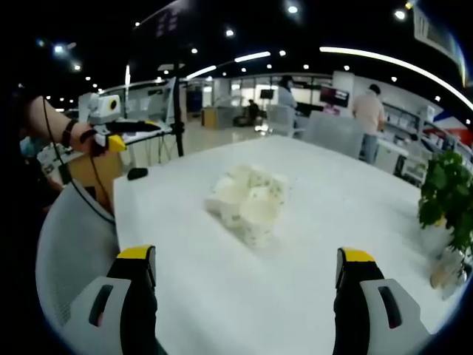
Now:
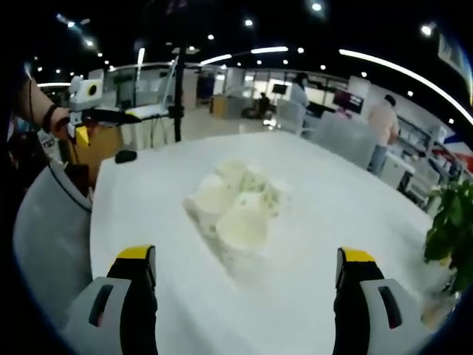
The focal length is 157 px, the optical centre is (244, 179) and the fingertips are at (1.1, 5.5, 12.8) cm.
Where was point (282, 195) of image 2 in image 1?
[285, 186]
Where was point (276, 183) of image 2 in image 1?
[279, 177]
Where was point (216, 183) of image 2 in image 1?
[229, 183]
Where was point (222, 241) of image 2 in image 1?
[246, 222]
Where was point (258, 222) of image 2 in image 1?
[270, 206]
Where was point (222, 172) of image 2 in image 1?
[233, 174]
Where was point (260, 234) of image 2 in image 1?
[273, 215]
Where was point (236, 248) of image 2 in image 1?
[258, 225]
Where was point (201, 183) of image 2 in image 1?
[217, 185]
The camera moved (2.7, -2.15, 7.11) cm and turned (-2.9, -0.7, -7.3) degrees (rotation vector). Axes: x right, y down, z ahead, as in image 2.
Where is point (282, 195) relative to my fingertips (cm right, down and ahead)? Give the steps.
Match in image 1: (285, 186)
Lens distortion: small
With the camera's turn undone = (285, 186) rotated by (2.9, 0.7, 7.3) degrees = (286, 183)
Shift in y = 183 - 195 = -12 px
Pixels from centre = 183 - 179 = 4 px
Depth = (focal length × move down - pixels from centre × move ahead) / shift = (157 × (-2.15) - 4 × 7.11) / (-12) = (-337.55 - 28.44) / (-12) = -365.99 / (-12) = 30.5 cm
Right of the camera ≈ 7.6 cm
Down from the camera ≈ 3.1 cm
From the fingertips = (right, down, depth) - fingertips = (7.6, 3.1, 30.5) - (1.1, 5.5, 12.8) = (6.5, -2.4, 17.7) cm
Between the fingers? no
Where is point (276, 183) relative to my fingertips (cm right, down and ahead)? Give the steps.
Match in image 1: (279, 177)
Lens distortion: small
With the camera's turn undone = (279, 177) rotated by (2.9, 0.7, 7.3) degrees = (282, 174)
Shift in y = 174 - 183 = -9 px, too small to triangulate
Depth by eye ≈ 31.9 cm
Right of the camera ≈ 6.7 cm
Down from the camera ≈ 0.6 cm
From the fingertips = (right, down, depth) - fingertips = (6.7, 0.6, 31.9) - (1.1, 5.5, 12.8) = (5.6, -4.9, 19.1) cm
Between the fingers? no
